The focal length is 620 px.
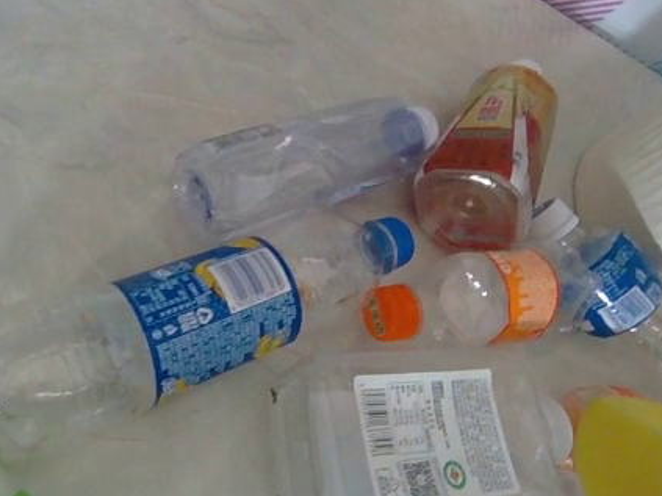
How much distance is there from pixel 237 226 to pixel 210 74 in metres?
0.131

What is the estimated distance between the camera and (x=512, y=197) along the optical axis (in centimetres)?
37.3

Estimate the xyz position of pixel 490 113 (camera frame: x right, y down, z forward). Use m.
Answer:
(0.104, -0.089, 0.411)

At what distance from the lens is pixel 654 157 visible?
44.5cm

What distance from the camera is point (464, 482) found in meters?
0.302

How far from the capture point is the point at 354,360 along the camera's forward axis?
0.295 metres

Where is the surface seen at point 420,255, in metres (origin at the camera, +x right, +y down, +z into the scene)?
(0.057, 0.004, 0.411)

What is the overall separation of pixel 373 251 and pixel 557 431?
140 mm

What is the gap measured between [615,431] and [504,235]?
0.313m

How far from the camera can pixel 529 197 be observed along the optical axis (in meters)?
0.387

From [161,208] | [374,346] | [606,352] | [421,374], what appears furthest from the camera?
[606,352]

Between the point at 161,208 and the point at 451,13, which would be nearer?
the point at 161,208

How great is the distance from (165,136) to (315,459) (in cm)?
19.5

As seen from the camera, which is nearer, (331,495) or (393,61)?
(331,495)

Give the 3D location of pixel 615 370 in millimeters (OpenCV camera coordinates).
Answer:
(197, 84, 459)

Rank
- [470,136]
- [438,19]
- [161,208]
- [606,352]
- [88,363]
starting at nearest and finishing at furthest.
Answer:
[88,363] → [161,208] → [470,136] → [606,352] → [438,19]

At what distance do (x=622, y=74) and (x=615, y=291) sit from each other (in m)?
0.336

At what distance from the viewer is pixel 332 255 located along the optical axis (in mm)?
308

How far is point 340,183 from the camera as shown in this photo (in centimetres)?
35.4

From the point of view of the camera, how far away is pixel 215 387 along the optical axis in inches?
12.20

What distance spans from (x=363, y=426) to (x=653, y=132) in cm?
31.2

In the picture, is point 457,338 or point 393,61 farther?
point 393,61

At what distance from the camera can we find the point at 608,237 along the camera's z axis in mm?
427
